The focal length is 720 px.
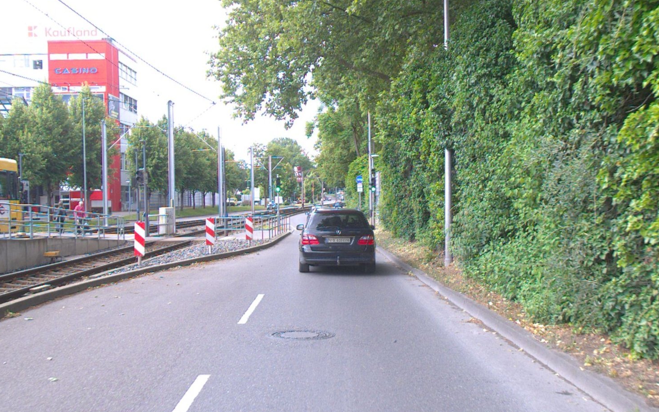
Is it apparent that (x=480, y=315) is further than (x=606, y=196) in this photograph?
Yes

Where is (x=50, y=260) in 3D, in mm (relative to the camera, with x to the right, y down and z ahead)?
(-8250, 1530, 21628)

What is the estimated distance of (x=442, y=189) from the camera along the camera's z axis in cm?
1650

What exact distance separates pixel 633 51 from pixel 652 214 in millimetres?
1312

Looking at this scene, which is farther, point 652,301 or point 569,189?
point 569,189

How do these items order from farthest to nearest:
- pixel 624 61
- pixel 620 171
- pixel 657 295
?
pixel 620 171
pixel 657 295
pixel 624 61

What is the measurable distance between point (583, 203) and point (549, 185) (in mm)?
823

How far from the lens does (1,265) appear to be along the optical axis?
60.6ft

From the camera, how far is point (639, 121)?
5.47 meters

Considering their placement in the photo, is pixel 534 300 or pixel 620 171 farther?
pixel 534 300

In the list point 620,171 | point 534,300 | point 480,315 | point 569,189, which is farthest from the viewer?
point 480,315

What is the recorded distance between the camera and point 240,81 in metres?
27.4

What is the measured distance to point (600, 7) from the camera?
5766 millimetres

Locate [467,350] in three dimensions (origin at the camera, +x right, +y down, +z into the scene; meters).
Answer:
(1.49, 1.50, 7.78)

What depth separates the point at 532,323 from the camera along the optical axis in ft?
28.0

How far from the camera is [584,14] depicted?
6.34 m

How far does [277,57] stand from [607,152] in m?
23.3

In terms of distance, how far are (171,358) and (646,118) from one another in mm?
4971

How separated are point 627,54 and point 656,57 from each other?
251mm

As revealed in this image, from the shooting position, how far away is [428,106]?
58.7 feet

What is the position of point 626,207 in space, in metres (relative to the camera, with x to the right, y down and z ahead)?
(2.64, 0.01, 6.36)

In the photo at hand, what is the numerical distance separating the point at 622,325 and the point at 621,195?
4.46 feet

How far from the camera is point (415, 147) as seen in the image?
18.1 meters
